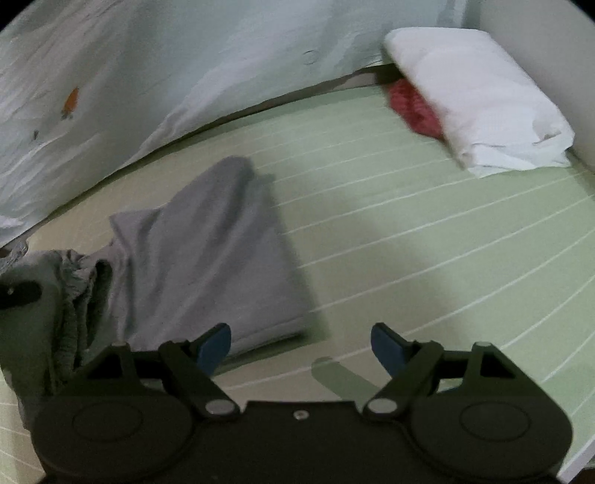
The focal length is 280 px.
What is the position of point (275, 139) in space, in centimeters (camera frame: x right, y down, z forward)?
(-4.6, -19.0, 40.9)

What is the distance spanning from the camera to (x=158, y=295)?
0.866ft

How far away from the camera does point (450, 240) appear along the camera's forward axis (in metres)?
0.24

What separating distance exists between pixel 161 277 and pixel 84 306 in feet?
0.43

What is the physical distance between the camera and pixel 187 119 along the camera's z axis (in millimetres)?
429

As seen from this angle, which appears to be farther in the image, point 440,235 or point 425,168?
point 425,168

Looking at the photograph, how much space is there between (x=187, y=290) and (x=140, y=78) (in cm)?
38.6

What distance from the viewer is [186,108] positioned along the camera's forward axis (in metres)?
0.41

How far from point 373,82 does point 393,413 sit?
0.62m

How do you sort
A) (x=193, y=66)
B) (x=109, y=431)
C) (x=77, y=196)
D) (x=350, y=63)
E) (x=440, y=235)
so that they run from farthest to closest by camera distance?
(x=77, y=196), (x=350, y=63), (x=193, y=66), (x=440, y=235), (x=109, y=431)

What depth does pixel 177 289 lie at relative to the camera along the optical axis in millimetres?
265

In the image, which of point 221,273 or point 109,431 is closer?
point 109,431

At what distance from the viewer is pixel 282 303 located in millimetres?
234

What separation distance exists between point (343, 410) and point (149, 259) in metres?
0.31

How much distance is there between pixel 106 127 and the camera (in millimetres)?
383

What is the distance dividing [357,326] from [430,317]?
0.06 metres

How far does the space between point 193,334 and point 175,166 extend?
0.33 m

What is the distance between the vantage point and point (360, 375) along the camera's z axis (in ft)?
0.61

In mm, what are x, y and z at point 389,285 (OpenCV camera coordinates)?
(72, 21, 226)

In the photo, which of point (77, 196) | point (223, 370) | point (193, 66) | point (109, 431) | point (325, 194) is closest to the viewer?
point (109, 431)

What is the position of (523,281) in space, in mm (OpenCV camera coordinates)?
(203, 20, 198)

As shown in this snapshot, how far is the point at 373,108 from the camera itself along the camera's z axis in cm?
42.4

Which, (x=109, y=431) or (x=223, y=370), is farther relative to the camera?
(x=223, y=370)
